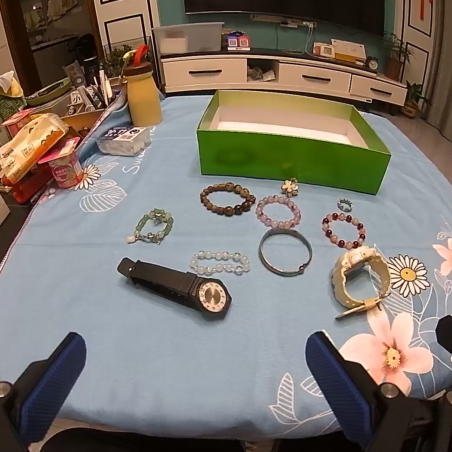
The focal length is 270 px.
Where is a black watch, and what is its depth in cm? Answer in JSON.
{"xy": [180, 288], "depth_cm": 22.6}
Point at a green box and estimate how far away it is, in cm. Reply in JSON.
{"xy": [290, 164], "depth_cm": 32.9}
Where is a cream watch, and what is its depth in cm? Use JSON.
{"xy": [360, 277], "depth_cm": 24.6}
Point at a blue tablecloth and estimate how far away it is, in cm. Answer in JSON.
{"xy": [64, 312], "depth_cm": 25.0}
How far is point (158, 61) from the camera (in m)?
1.505
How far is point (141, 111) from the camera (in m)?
0.490
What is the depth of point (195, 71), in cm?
156.0
